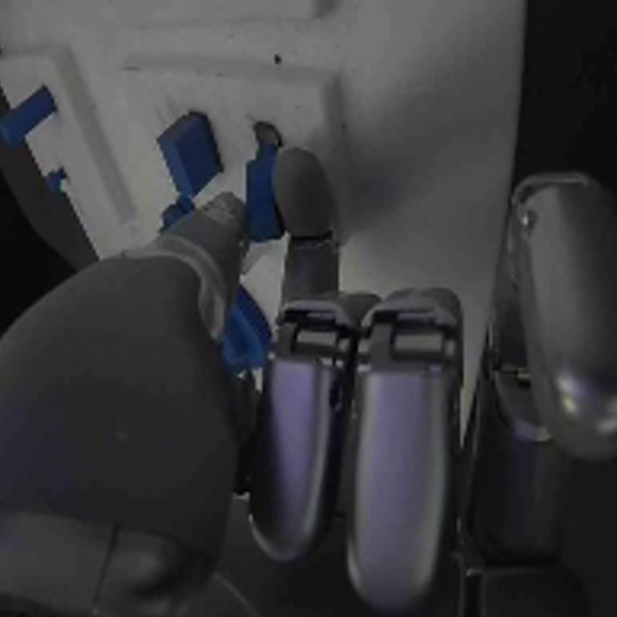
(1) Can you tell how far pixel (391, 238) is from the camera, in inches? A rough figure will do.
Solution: 6 in
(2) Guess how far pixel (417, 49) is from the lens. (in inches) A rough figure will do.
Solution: 4 in
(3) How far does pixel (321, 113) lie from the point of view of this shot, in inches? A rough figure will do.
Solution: 5 in
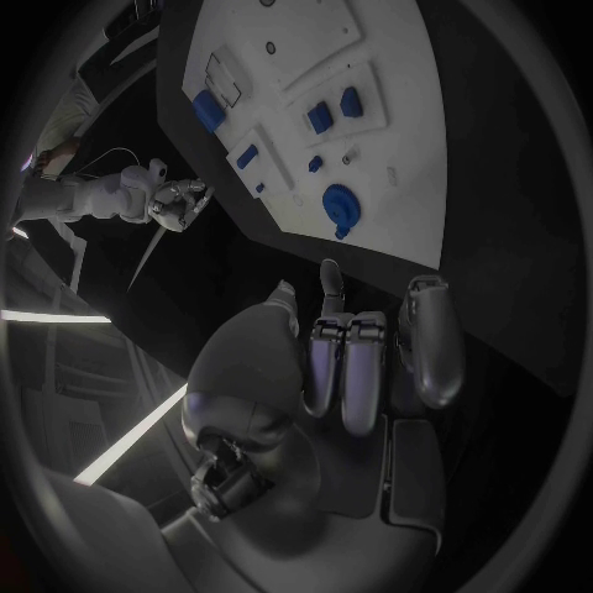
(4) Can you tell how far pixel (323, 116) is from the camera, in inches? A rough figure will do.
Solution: 5 in
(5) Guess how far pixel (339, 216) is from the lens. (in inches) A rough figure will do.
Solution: 9 in
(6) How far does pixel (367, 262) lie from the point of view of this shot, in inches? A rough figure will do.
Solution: 12 in
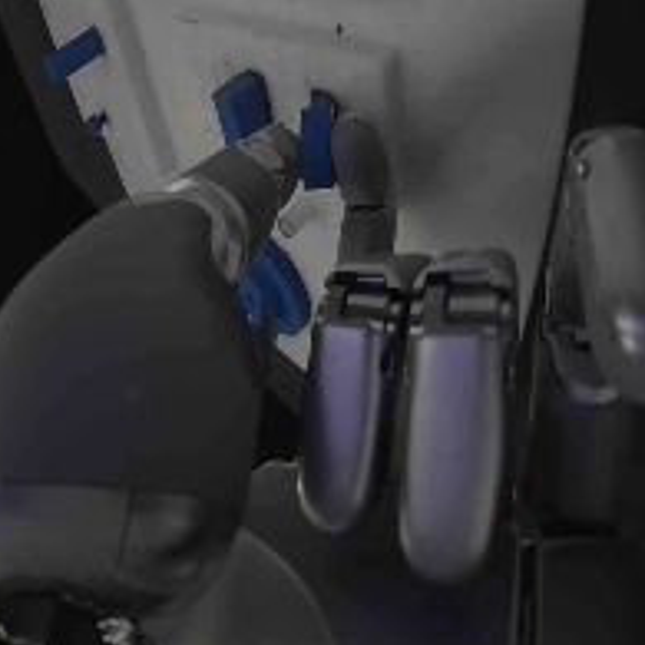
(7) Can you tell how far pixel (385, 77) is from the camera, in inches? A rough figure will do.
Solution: 5 in
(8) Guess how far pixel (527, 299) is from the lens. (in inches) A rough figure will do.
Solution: 6 in
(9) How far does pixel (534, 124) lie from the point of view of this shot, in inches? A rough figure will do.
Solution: 4 in
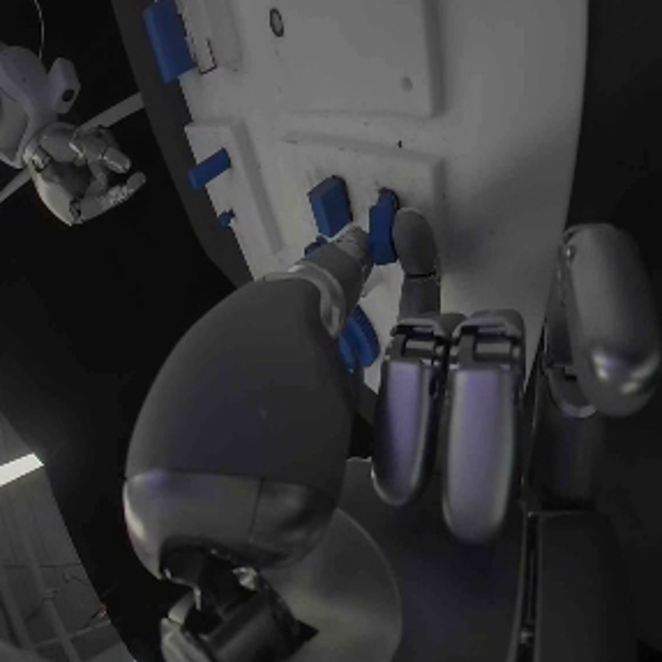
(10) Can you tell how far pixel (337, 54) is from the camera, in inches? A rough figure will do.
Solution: 4 in
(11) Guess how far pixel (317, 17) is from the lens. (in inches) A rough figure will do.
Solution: 4 in
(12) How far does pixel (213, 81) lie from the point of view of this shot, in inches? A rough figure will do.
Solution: 9 in
